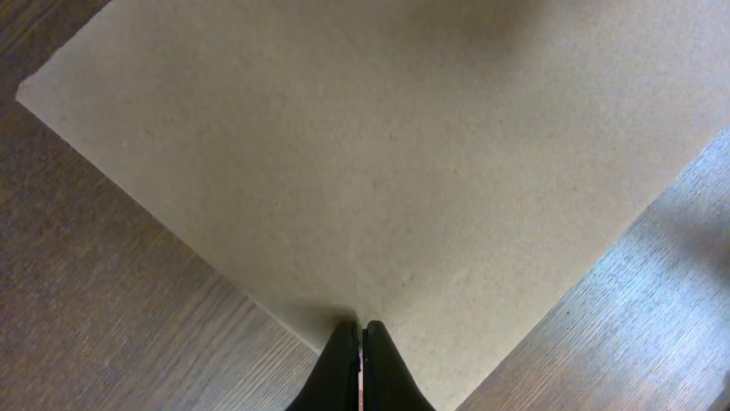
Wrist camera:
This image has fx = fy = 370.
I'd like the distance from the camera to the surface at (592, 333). 24.2 cm
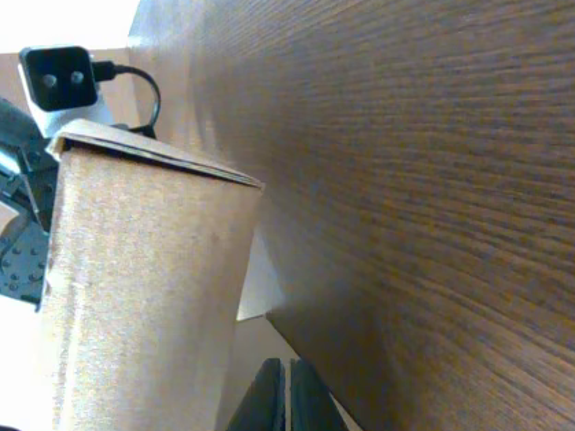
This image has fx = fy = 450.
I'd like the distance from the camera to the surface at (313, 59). 18.2 cm
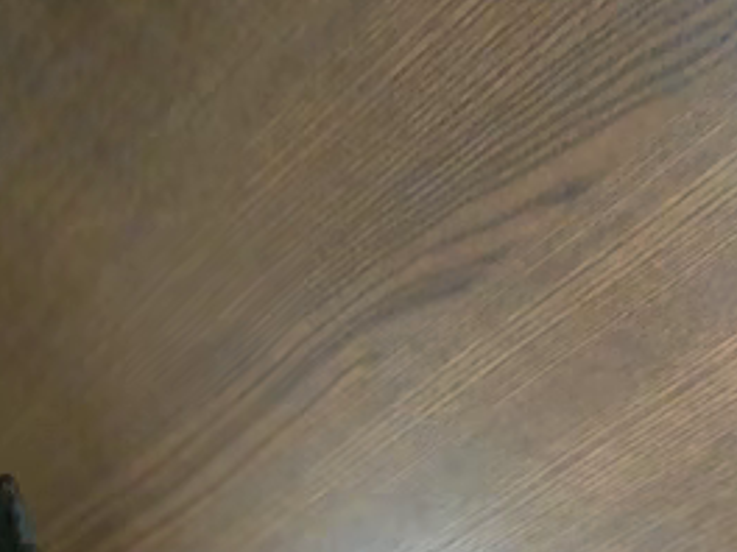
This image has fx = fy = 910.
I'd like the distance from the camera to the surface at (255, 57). 28.3 cm
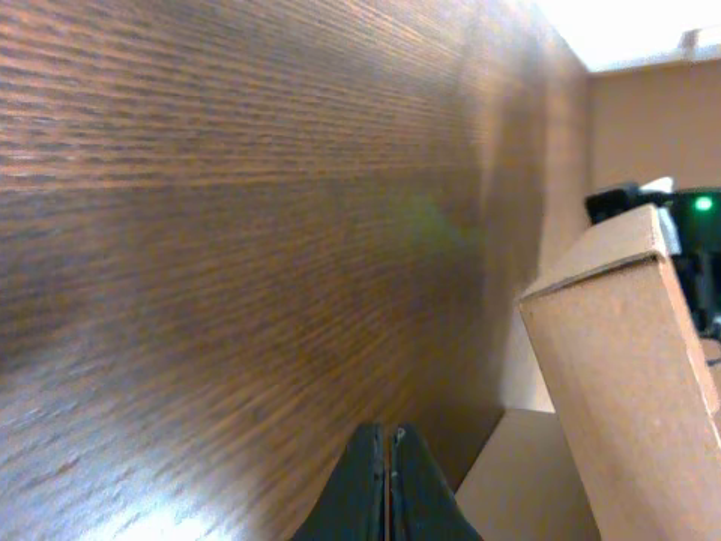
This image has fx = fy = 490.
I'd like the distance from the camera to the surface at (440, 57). 24.4 cm
